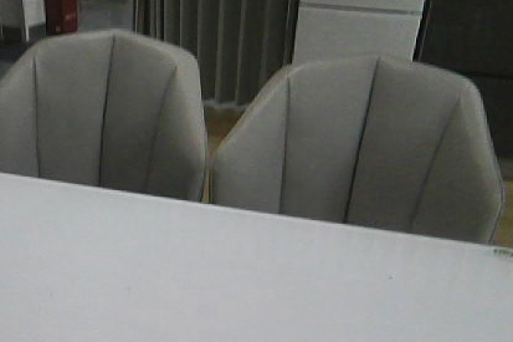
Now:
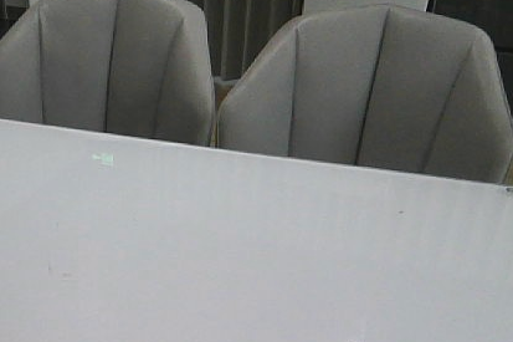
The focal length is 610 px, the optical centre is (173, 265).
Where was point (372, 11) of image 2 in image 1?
[361, 61]
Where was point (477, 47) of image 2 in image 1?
[465, 99]
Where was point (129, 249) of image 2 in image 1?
[123, 321]
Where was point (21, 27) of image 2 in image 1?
[17, 74]
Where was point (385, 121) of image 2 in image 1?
[375, 170]
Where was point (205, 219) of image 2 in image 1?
[198, 286]
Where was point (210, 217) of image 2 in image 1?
[203, 283]
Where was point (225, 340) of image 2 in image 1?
out of view
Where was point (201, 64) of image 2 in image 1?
[194, 113]
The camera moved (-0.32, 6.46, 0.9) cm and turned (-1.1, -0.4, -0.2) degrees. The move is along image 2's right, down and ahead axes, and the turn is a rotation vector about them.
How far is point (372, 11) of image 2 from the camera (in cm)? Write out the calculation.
Match in image 1: (361, 61)
Lens distortion: small
With the camera's turn undone = (361, 61) rotated by (1.1, 0.4, 0.2) degrees = (368, 48)
Shift in y = 48 - 11 = 37 px
Pixels from centre = 48 - 265 = -217 px
Depth = (focal length × move down - pixels from centre × move ahead) / shift = (610 × 6.46 - (-217) × 0.9) / 37 = (3940.6 - (-195.3)) / 37 = 4135.9 / 37 = 111.8 cm
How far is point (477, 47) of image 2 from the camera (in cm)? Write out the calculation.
Match in image 1: (465, 99)
Lens distortion: small
With the camera's turn undone = (465, 99) rotated by (1.1, 0.4, 0.2) degrees = (472, 87)
Shift in y = 87 - 47 = 40 px
Pixels from centre = 87 - 265 = -178 px
Depth = (focal length × move down - pixels from centre × move ahead) / shift = (610 × 6.46 - (-178) × 0.9) / 40 = (3940.6 - (-160.2)) / 40 = 4100.8 / 40 = 102.5 cm
